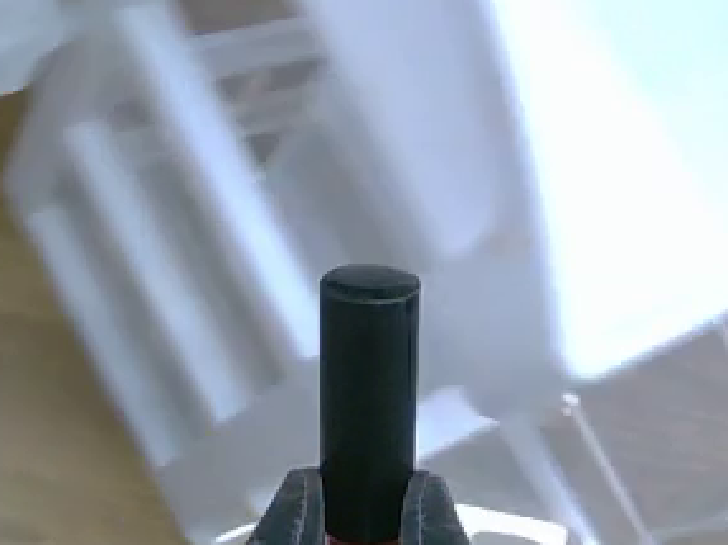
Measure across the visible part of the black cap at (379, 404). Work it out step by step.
Physical size ~ 1.3 cm
Endpoints: (320, 404), (414, 404)
Size in the image = 414 - 320 = 94 px
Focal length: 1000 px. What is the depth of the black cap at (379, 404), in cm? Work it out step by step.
Distance = focal length * physical size / size in the image = 1000 * 1.3 / 94 = 13.8 cm
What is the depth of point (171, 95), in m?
0.27
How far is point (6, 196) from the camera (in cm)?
38.0
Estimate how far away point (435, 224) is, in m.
0.21
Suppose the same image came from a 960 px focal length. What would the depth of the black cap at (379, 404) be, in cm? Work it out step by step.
Distance = focal length * physical size / size in the image = 960 * 1.3 / 94 = 13.3 cm
